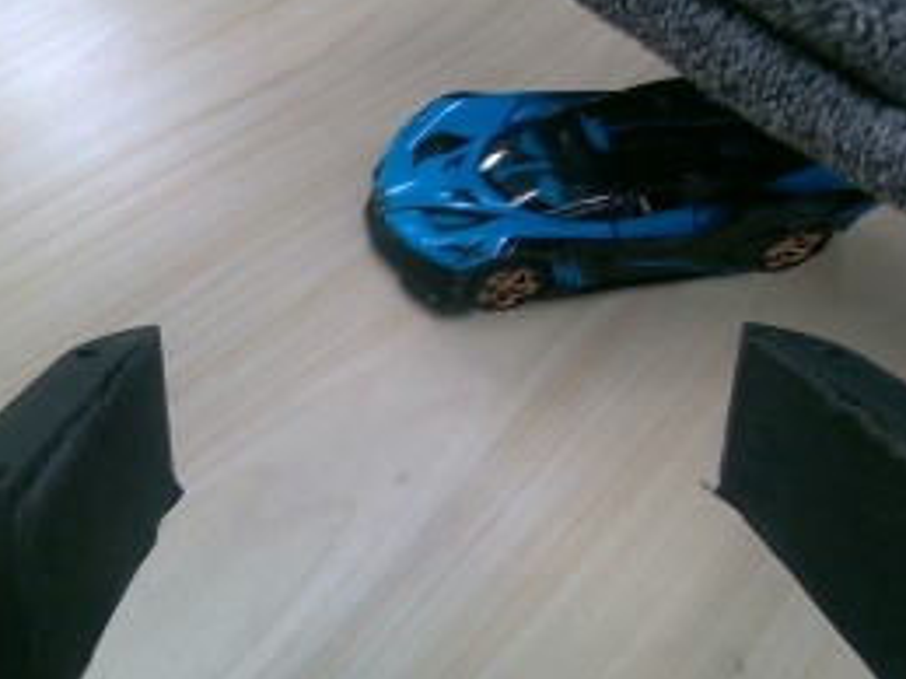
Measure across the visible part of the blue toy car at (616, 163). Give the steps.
True size: about 5.7 cm
Endpoints: (611, 93), (627, 285)
Size in the image = sqrt((627 - 611)^2 + (285 - 93)^2) = 193 px
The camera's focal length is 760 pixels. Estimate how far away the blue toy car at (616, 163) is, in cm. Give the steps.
Distance from the camera = focal length * true size / size in the image = 760 * 5.7 / 193 = 22.4 cm
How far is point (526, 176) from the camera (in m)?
0.217
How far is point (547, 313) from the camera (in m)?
0.221
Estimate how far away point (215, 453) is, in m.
0.192
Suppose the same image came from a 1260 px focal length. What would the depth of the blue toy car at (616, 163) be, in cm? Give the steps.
Distance from the camera = focal length * true size / size in the image = 1260 * 5.7 / 193 = 37.2 cm
